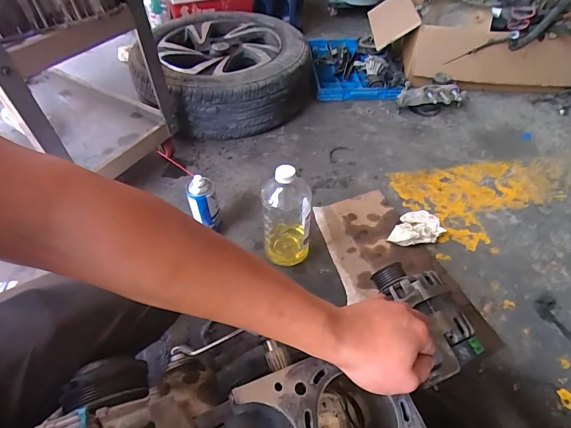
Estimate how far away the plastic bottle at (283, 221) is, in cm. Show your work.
Edges: (286, 163), (286, 266)
Real size ≈ 23.4 cm
Size in pixels = 266 − 163 = 103 px
Focal length ≈ 340 px
Depth = focal length × real size ÷ size in pixels = 340 × 23.4 ÷ 103 = 77.2 cm
